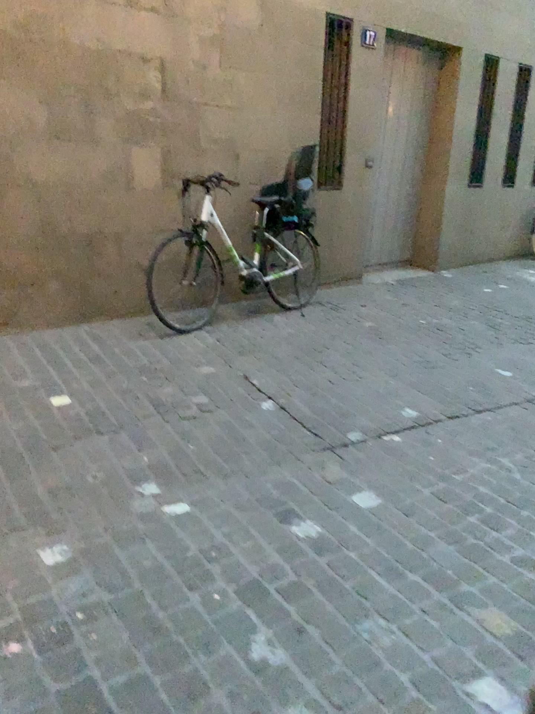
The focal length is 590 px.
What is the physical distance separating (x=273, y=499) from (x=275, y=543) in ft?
0.98

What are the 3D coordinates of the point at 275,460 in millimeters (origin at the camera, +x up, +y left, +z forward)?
(-513, -44, 2748)

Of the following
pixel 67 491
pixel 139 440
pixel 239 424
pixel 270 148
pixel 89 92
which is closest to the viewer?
pixel 67 491

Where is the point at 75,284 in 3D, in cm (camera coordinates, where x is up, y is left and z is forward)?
(44, 131, 405)

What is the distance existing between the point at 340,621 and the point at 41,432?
1.70 meters

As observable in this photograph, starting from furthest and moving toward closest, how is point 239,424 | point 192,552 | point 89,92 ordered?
point 89,92, point 239,424, point 192,552

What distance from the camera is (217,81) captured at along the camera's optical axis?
4406mm

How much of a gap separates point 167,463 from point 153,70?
110 inches

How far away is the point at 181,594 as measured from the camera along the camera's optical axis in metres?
1.86

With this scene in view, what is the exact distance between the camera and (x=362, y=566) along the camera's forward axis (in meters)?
2.03

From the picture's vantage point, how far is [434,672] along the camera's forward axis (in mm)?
1598

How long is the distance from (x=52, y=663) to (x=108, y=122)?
334cm

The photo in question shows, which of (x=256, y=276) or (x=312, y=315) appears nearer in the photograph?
(x=256, y=276)

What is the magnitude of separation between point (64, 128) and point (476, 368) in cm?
316

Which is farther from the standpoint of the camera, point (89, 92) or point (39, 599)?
point (89, 92)

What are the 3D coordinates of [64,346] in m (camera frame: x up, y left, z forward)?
(0.02, 1.31, 3.85)

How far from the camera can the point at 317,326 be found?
4.72m

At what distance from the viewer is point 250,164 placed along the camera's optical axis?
482 centimetres

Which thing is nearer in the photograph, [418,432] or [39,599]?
[39,599]

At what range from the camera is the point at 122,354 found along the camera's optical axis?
3.80 metres

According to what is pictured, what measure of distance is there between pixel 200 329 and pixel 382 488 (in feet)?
7.18

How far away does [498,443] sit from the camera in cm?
304

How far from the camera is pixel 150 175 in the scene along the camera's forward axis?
422cm
